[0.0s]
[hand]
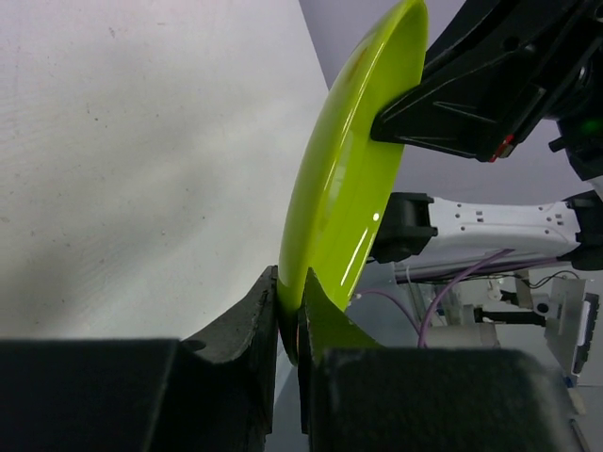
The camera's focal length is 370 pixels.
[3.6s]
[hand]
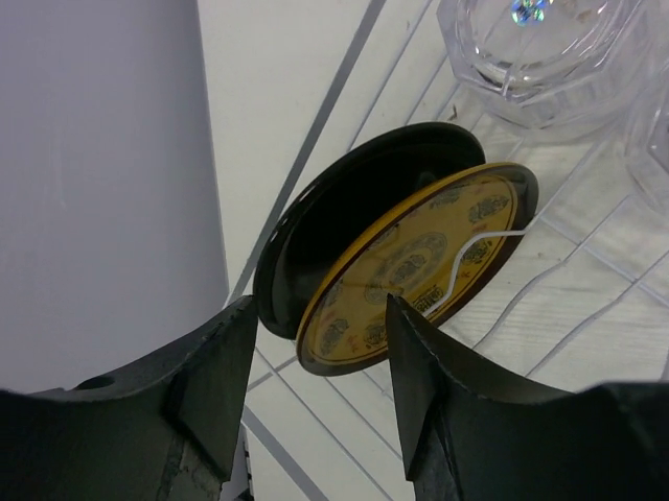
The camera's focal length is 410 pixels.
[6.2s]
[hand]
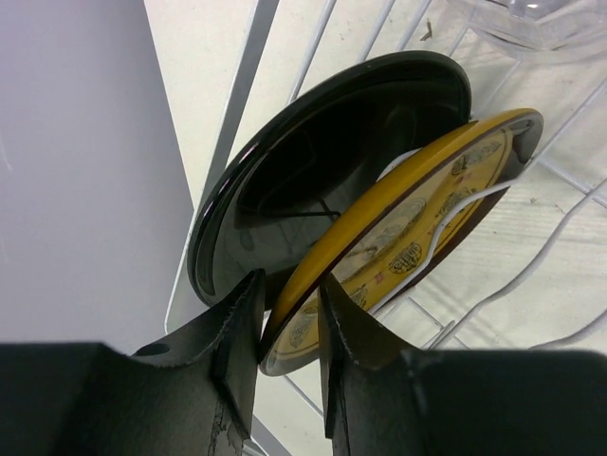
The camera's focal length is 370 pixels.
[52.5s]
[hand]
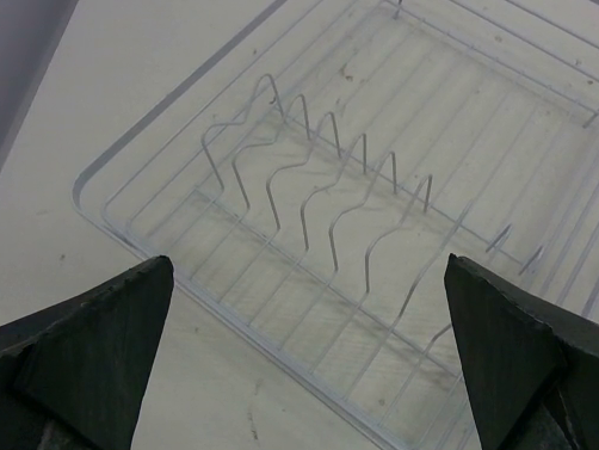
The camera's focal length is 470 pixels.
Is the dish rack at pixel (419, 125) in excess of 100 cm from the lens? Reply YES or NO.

NO

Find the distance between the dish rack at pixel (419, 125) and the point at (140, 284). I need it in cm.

38.0

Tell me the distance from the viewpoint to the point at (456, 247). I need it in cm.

40.0

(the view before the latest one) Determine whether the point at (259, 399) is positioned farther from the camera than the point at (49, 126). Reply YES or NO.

YES

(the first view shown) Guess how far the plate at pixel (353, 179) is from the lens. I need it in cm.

19.6

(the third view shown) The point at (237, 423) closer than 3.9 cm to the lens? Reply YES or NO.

NO

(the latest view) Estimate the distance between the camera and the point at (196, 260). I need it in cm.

39.8

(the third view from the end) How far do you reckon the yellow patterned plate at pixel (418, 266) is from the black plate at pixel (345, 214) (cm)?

6.4

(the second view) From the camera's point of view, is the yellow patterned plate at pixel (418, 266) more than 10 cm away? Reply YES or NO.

YES

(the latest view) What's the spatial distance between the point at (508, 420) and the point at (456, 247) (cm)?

31.6

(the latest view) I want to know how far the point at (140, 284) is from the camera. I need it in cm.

12.6

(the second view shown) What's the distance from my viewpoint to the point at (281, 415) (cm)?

40.8

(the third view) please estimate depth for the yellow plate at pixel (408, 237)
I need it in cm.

18.2

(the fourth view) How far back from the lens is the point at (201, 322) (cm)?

37.8

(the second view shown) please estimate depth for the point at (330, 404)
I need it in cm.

36.9

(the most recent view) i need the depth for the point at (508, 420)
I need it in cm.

9.8

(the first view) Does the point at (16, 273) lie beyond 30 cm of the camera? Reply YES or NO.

NO

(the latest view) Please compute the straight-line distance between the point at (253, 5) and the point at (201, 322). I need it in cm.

35.2

